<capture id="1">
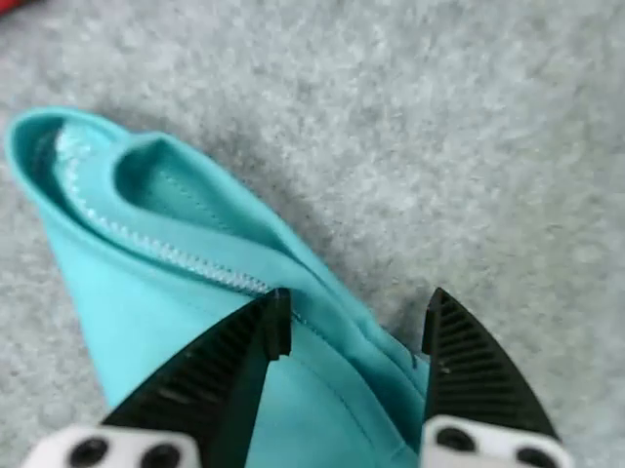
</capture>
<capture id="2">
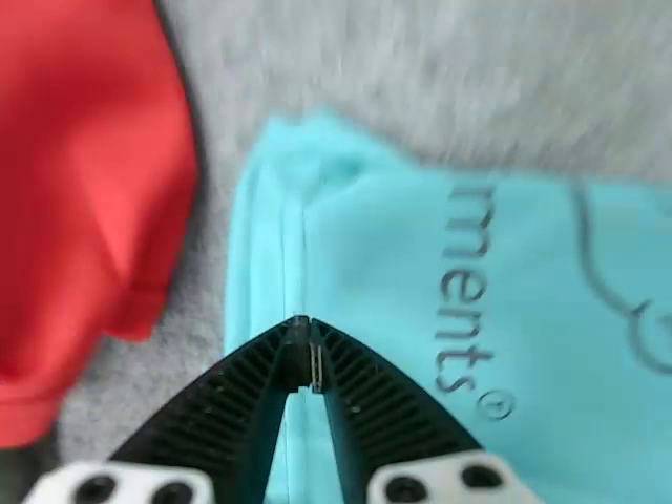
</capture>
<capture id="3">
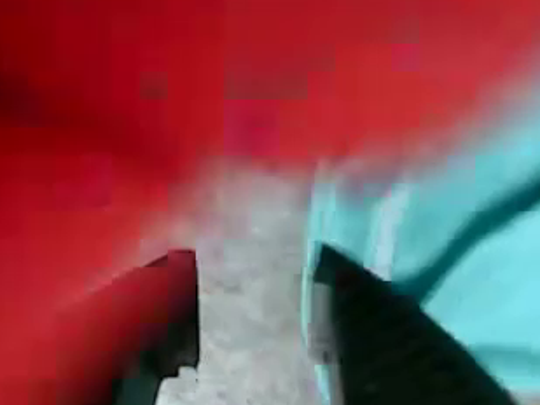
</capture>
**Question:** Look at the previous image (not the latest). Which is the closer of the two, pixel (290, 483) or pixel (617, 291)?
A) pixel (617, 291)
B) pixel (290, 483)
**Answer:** A) pixel (617, 291)

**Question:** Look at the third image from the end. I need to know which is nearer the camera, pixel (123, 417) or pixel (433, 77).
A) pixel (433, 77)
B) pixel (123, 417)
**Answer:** B) pixel (123, 417)

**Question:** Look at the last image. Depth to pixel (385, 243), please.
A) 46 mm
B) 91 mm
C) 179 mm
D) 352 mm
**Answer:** C) 179 mm

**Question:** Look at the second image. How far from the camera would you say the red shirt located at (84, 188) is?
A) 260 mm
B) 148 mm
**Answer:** B) 148 mm

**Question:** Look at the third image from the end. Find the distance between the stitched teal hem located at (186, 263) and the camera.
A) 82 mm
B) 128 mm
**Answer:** B) 128 mm

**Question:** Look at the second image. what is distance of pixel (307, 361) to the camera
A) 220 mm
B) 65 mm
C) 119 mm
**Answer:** C) 119 mm

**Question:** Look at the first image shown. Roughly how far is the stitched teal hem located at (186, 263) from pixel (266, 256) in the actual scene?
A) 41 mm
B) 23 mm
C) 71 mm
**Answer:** B) 23 mm

